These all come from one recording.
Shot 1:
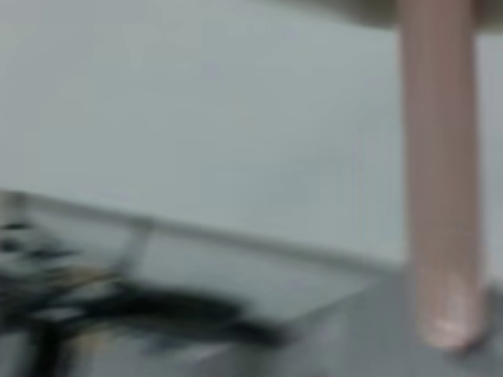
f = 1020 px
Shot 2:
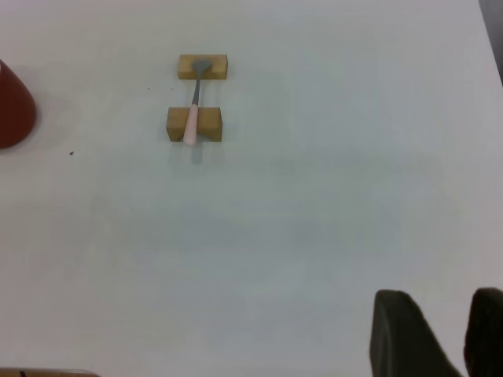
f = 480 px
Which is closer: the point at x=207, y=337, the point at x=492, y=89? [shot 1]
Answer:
The point at x=492, y=89
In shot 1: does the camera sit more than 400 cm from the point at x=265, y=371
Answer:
No
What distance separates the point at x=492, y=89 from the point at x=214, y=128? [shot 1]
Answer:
13.8 cm
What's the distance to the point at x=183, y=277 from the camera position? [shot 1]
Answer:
125.4 cm
